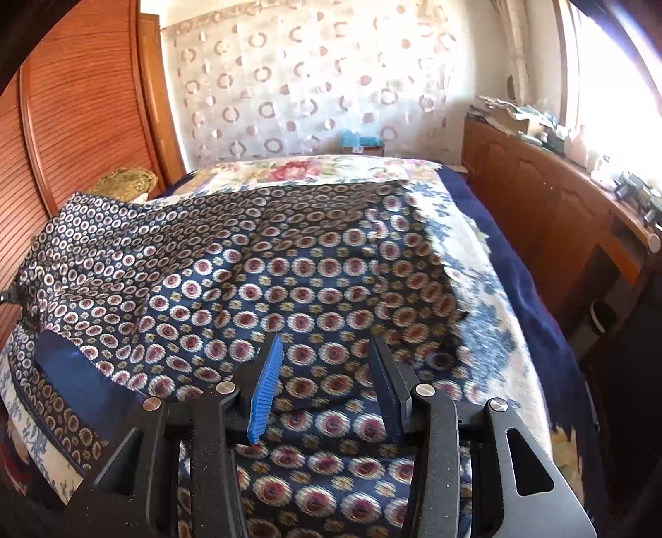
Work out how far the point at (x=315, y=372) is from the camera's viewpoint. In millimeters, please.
138 mm

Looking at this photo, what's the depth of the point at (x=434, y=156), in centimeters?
178.0 cm

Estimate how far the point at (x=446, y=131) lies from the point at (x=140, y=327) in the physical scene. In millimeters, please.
2187 mm

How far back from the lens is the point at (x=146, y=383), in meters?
0.117 m

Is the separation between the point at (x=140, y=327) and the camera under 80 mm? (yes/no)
No

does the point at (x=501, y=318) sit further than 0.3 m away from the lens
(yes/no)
No

